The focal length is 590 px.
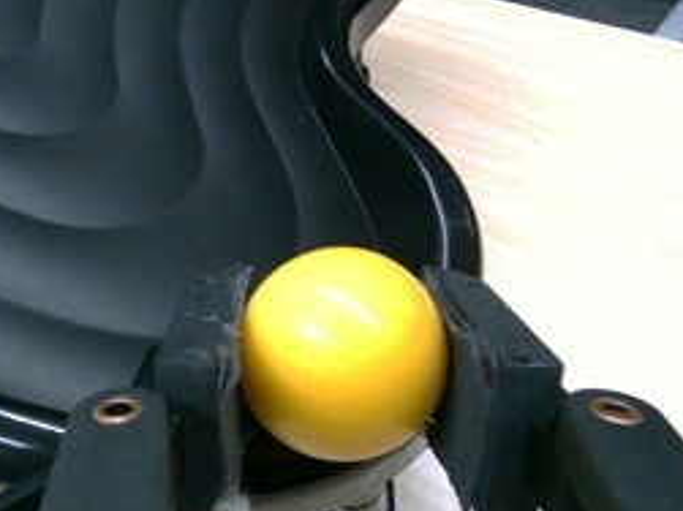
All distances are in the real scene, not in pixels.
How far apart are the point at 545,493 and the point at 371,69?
0.318 m

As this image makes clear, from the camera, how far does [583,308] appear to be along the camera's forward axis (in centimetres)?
25.2

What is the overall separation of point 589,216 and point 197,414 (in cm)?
25.0

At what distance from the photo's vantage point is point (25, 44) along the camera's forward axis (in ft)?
0.507

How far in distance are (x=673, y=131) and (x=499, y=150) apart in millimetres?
86

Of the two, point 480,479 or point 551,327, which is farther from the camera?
point 551,327

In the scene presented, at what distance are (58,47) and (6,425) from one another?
0.115 m

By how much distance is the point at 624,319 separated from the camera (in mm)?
248

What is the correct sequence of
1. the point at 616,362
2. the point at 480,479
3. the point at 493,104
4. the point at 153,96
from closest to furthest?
the point at 480,479
the point at 153,96
the point at 616,362
the point at 493,104

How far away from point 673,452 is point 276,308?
0.051 m

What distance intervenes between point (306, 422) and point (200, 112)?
118 mm

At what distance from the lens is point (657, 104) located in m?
0.329

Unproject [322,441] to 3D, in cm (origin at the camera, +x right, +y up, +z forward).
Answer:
(-0.3, -2.6, 8.2)

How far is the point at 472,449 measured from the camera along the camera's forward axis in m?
0.079

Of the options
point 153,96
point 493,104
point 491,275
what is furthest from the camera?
point 493,104

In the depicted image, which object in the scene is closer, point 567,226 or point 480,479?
point 480,479

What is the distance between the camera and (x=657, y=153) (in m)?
0.306

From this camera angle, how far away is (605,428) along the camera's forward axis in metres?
0.068

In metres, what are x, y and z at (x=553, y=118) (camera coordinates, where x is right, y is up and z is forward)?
(0.110, 0.072, 0.326)

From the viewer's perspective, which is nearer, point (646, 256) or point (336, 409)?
point (336, 409)

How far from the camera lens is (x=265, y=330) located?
0.085 meters

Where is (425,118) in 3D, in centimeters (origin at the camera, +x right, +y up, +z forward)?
(4.5, 7.4, 33.0)

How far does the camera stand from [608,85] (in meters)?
0.340
